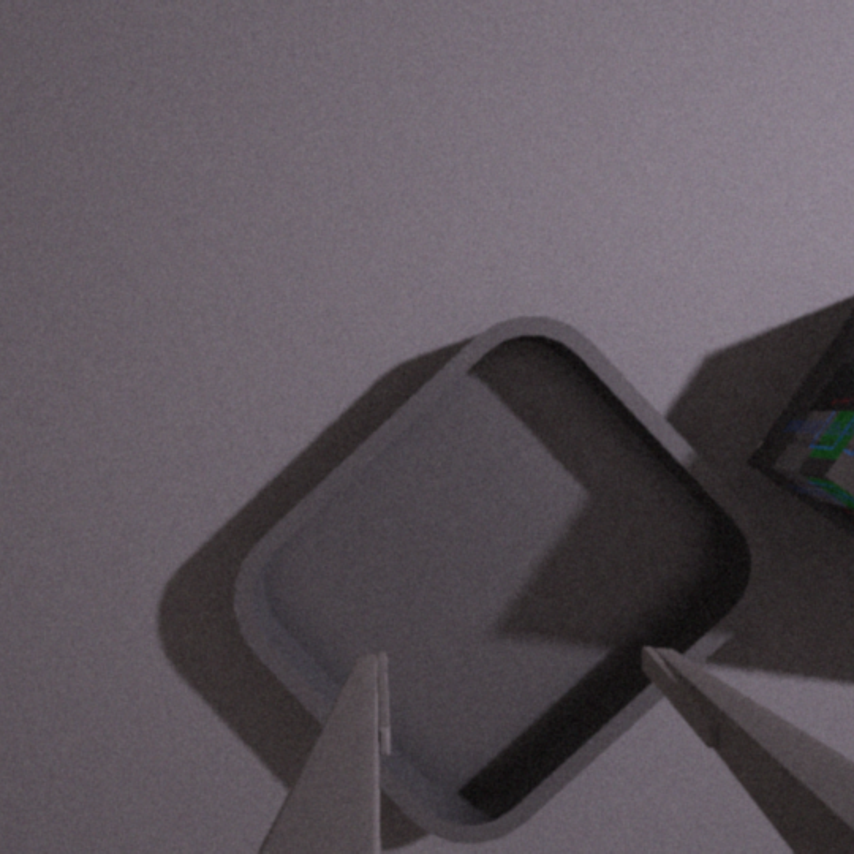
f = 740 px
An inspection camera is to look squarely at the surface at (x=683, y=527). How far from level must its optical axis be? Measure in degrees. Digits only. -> 90
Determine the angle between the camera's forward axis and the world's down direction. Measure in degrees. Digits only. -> 2
